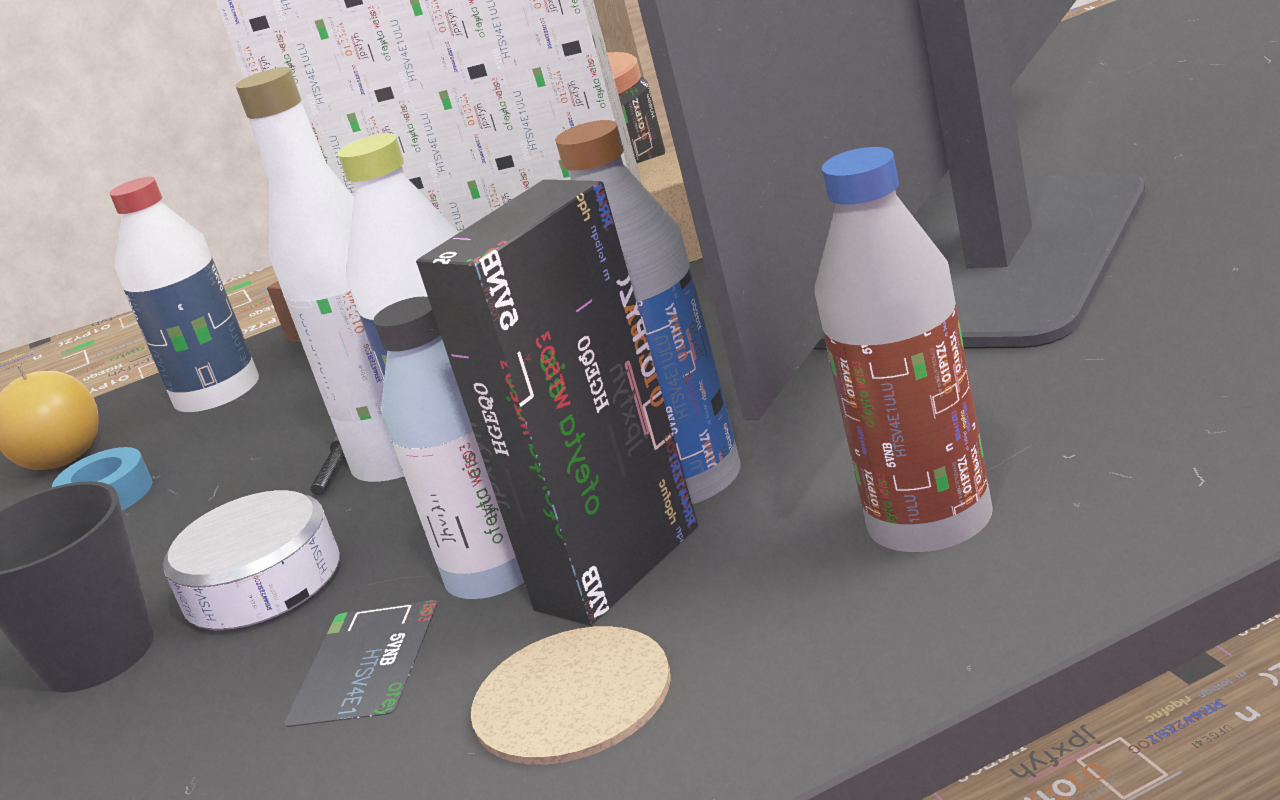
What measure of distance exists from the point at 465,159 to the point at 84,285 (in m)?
2.512

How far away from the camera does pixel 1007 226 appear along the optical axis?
0.947m

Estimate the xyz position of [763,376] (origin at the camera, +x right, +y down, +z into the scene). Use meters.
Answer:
(0.055, -0.010, 0.731)

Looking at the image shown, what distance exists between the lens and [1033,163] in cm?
110.6

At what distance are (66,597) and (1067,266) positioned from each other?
1.850 feet

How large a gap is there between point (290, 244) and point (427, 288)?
204 mm

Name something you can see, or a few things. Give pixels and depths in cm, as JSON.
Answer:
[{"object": "bolt", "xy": [328, 468], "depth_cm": 94.0}, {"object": "bottle", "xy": [179, 301], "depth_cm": 105.5}]

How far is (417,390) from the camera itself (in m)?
0.746

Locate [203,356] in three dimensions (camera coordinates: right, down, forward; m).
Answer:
(-0.286, -0.029, 1.073)

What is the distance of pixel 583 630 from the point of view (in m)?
0.737

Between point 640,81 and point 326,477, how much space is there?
387 mm

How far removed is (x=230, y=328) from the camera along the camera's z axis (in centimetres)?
108.5

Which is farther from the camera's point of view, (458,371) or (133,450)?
(133,450)

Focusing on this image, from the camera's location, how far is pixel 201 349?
3.513 ft

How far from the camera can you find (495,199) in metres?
0.947

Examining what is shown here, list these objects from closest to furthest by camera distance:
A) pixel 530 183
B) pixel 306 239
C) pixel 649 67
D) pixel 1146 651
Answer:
pixel 1146 651 → pixel 306 239 → pixel 530 183 → pixel 649 67

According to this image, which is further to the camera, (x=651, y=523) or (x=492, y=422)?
(x=651, y=523)

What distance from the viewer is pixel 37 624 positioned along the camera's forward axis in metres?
0.782
